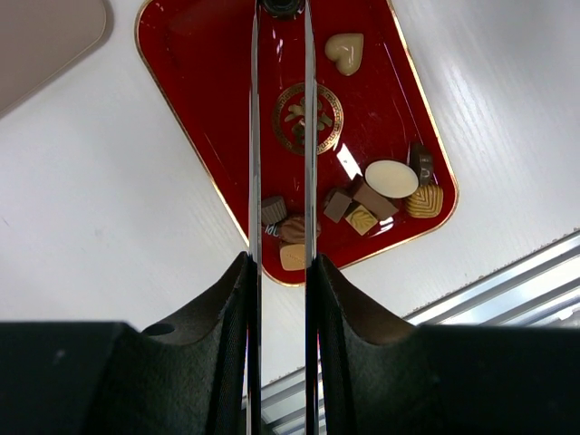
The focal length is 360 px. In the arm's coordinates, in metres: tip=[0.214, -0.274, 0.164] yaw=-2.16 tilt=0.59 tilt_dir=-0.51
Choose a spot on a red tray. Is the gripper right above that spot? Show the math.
Red tray: at (194, 44)
Going straight down, the gripper lands at: (293, 189)
Error right in the picture ≈ -0.074 m
Error up in the picture ≈ 0.109 m
Picture right, in the arm's axes = (cos(yaw), sin(yaw)) = (cos(-2.16), sin(-2.16)) = (-0.556, -0.831)
Picture up, in the arm's axes = (-sin(yaw), cos(yaw)) = (0.831, -0.556)
Move = error right × picture right + error up × picture up = -0.074 × (-0.556, -0.831) + 0.109 × (0.831, -0.556) = (0.132, 0.001) m
Goal = tip + move = (0.214, -0.274) + (0.132, 0.001) = (0.346, -0.273) m
Distance to move = √(0.132² + 0.001²) = 0.132 m
Lined up (within 0.02 m)? 0.132 ≥ 0.02, so no
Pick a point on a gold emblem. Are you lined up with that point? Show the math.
Gold emblem: at (288, 113)
Going straight down, the gripper lands at: (293, 189)
Error right in the picture ≈ -0.005 m
Error up in the picture ≈ 0.061 m
Picture right, in the arm's axes = (cos(yaw), sin(yaw)) = (cos(-2.16), sin(-2.16)) = (-0.556, -0.831)
Picture up, in the arm's axes = (-sin(yaw), cos(yaw)) = (0.831, -0.556)
Move = error right × picture right + error up × picture up = -0.005 × (-0.556, -0.831) + 0.061 × (0.831, -0.556) = (0.053, -0.030) m
Goal = tip + move = (0.214, -0.274) + (0.053, -0.030) = (0.267, -0.304) m
Distance to move = √(0.053² + (-0.030)²) = 0.061 m
Lined up (within 0.02 m)? 0.061 ≥ 0.02, so no
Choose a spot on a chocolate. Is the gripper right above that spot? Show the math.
Chocolate: at (337, 203)
Going straight down, the gripper lands at: (293, 189)
Error right in the picture ≈ 0.034 m
Error up in the picture ≈ -0.006 m
Picture right, in the arm's axes = (cos(yaw), sin(yaw)) = (cos(-2.16), sin(-2.16)) = (-0.556, -0.831)
Picture up, in the arm's axes = (-sin(yaw), cos(yaw)) = (0.831, -0.556)
Move = error right × picture right + error up × picture up = 0.034 × (-0.556, -0.831) + (-0.006) × (0.831, -0.556) = (-0.024, -0.025) m
Goal = tip + move = (0.214, -0.274) + (-0.024, -0.025) = (0.190, -0.299) m
Distance to move = √((-0.024)² + (-0.025)²) = 0.035 m
Lined up (within 0.02 m)? 0.035 ≥ 0.02, so no
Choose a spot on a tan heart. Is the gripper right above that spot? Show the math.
Tan heart: at (343, 49)
Going straight down, the gripper lands at: (293, 189)
Error right in the picture ≈ 0.034 m
Error up in the picture ≈ 0.104 m
Picture right, in the arm's axes = (cos(yaw), sin(yaw)) = (cos(-2.16), sin(-2.16)) = (-0.556, -0.831)
Picture up, in the arm's axes = (-sin(yaw), cos(yaw)) = (0.831, -0.556)
Move = error right × picture right + error up × picture up = 0.034 × (-0.556, -0.831) + 0.104 × (0.831, -0.556) = (0.068, -0.086) m
Goal = tip + move = (0.214, -0.274) + (0.068, -0.086) = (0.282, -0.360) m
Distance to move = √(0.068² + (-0.086)²) = 0.110 m
Lined up (within 0.02 m)? 0.110 ≥ 0.02, so no
